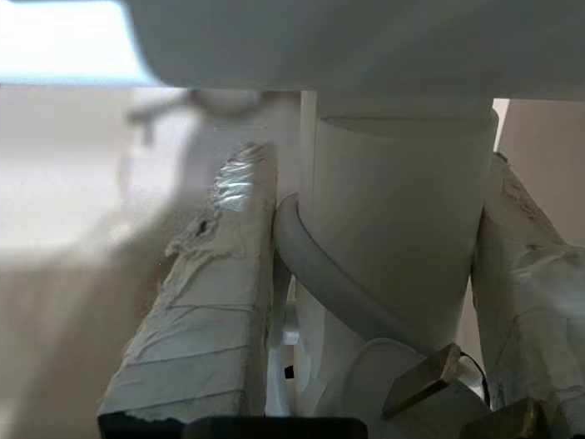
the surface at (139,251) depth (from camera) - 33 cm
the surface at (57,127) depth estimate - 28 cm
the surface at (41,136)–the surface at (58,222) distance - 5 cm
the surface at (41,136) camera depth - 28 cm
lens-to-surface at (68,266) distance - 33 cm
